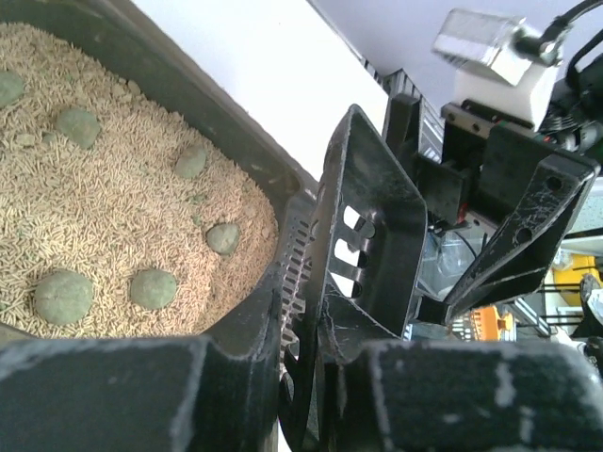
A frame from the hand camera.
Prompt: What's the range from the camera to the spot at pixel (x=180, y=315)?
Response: 31.3 centimetres.

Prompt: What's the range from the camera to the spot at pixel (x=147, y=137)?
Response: 32.2 centimetres.

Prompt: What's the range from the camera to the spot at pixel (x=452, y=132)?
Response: 24.3 centimetres.

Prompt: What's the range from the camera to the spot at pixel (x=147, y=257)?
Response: 30.9 centimetres.

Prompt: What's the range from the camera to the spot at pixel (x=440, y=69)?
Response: 71.2 centimetres.

